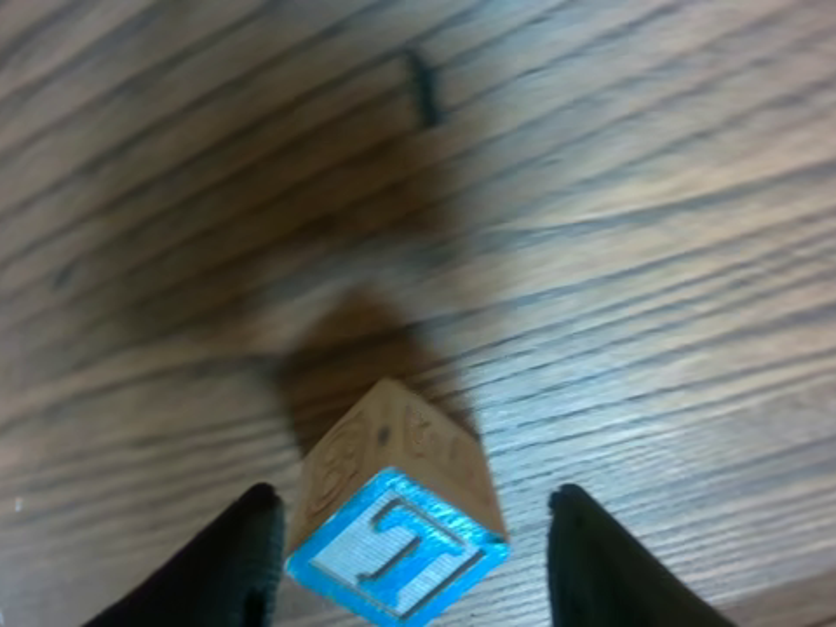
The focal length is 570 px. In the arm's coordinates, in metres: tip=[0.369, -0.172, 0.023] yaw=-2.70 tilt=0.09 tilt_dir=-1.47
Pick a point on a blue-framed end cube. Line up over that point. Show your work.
Blue-framed end cube: at (396, 556)
Going straight down, the gripper lands at: (402, 515)
Gap right in the picture ~ -0.001 m
Gap up in the picture ~ -0.009 m
Picture right, in the arm's axes = (cos(yaw), sin(yaw)) = (cos(-2.70), sin(-2.70)) = (-0.904, -0.427)
Picture up, in the arm's axes = (-sin(yaw), cos(yaw)) = (0.427, -0.904)
Move = gap right * picture right + gap up * picture up = -0.001 * (-0.904, -0.427) + (-0.009) * (0.427, -0.904) = (-0.003, 0.009) m
Target = tip + move = (0.369, -0.172) + (-0.003, 0.009) = (0.366, -0.163) m
Length of the move = sqrt((-0.003)**2 + 0.009**2) = 0.009 m
Lined up before the move (within 0.02 m)? 0.009 < 0.02, so yes
